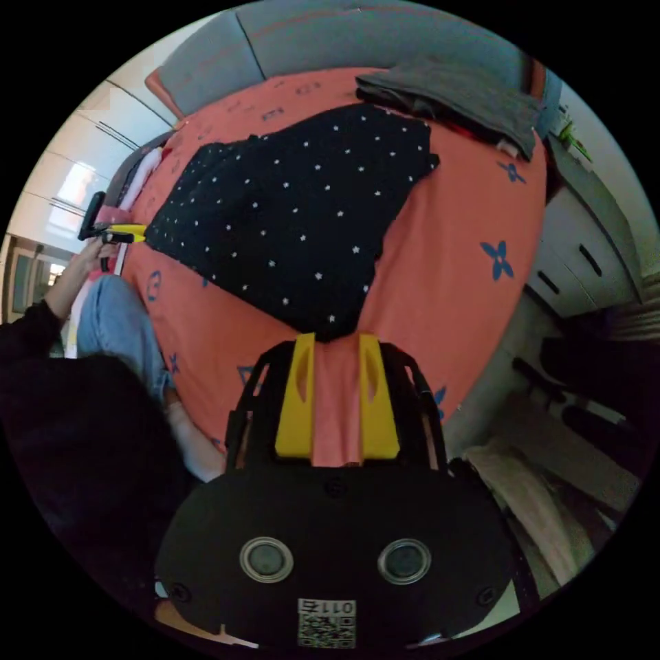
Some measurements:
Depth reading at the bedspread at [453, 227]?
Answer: 16.1 cm
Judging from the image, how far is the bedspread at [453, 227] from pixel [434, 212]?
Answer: 2.8 cm
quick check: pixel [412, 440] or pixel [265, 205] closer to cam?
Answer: pixel [412, 440]
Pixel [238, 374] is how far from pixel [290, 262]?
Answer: 14.7 cm
